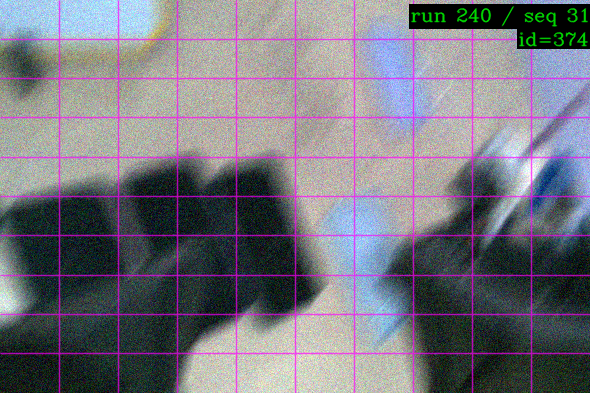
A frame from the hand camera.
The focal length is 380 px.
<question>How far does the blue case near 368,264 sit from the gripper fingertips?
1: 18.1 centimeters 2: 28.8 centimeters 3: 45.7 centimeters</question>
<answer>2</answer>
